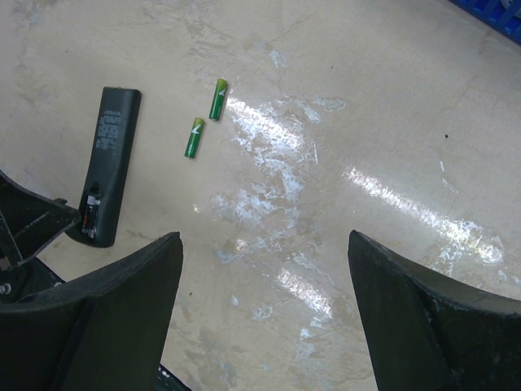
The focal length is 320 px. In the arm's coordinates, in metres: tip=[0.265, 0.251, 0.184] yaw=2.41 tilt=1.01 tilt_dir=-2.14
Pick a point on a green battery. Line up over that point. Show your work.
Green battery: pixel (220, 94)
Where the gripper would land: (310, 238)
Error right in the image ≈ -0.091 m
Error up in the image ≈ 0.151 m
Image right, in the arm's axes = (cos(yaw), sin(yaw)) = (cos(2.41), sin(2.41)) = (-0.744, 0.668)
Image up, in the arm's axes = (-sin(yaw), cos(yaw)) = (-0.668, -0.744)
Move = error right × image right + error up × image up = -0.091 × (-0.744, 0.668) + 0.151 × (-0.668, -0.744) = (-0.033, -0.173) m
Target = tip + move = (0.265, 0.251) + (-0.033, -0.173) = (0.232, 0.078) m
Distance to move = √((-0.033)² + (-0.173)²) = 0.176 m
Lined up before the move (within 0.02 m)? 0.176 ≥ 0.02, so no
